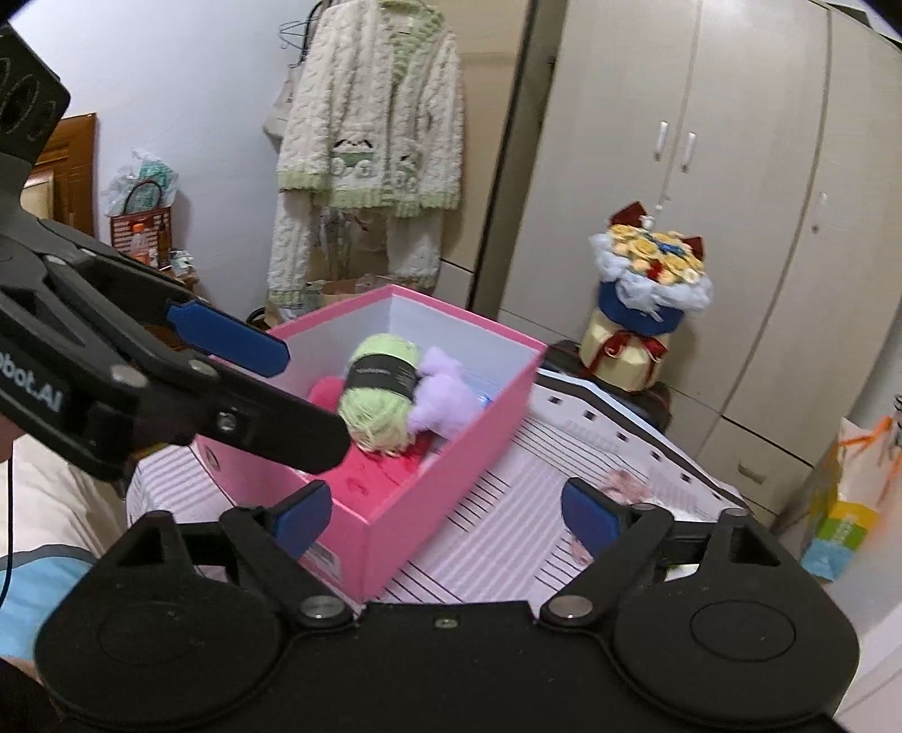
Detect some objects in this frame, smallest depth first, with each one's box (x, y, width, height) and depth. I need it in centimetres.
- pink box: [197, 286, 348, 315], 23.3 cm
- green yarn ball: [338, 333, 82, 121], 36.3 cm
- purple plush toy: [408, 347, 75, 93], 36.4 cm
- flower bouquet: [580, 202, 133, 190], 70.6 cm
- white knit cardigan: [277, 0, 186, 217], 92.2 cm
- plastic bottle: [129, 223, 21, 42], 93.3 cm
- brown woven basket: [109, 179, 63, 89], 103.4 cm
- plastic bottle: [151, 217, 20, 51], 104.3 cm

